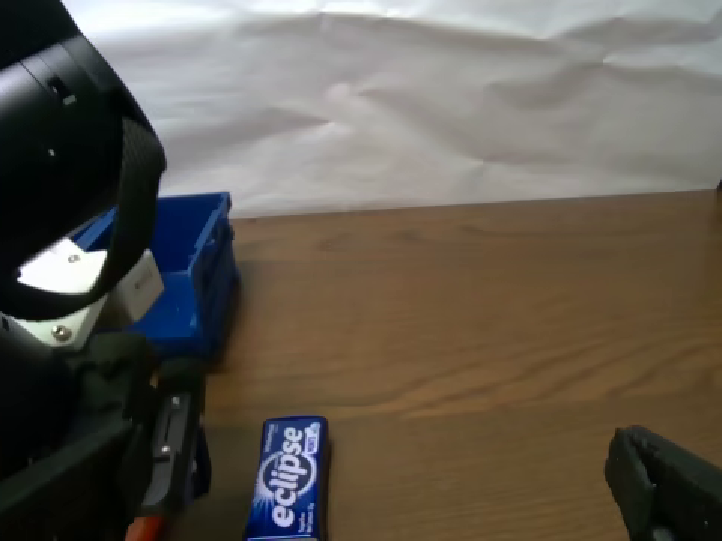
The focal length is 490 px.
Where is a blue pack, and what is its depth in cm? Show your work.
Pixel: (288, 513)
Edges: (257, 477), (327, 480)
Apparent span = sqrt((327 - 257)^2 + (480 - 477)^2) = 70 px
True span ≈ 3.7 cm
Distance from the camera = focal length * true span / apparent span = 490 * 3.7 / 70 = 25.9 cm
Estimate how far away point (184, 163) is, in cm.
55.3
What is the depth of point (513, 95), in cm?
54.7
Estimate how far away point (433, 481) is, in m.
0.282
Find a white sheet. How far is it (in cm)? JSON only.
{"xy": [361, 104], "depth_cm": 53.5}
